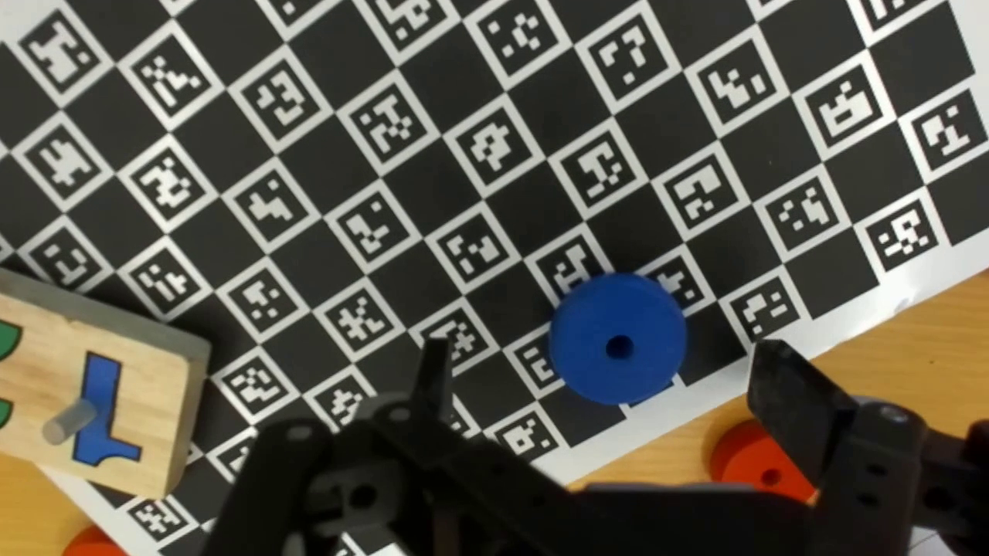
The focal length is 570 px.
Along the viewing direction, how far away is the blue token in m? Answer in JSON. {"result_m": 0.152}
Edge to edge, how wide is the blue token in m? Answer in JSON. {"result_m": 0.038}
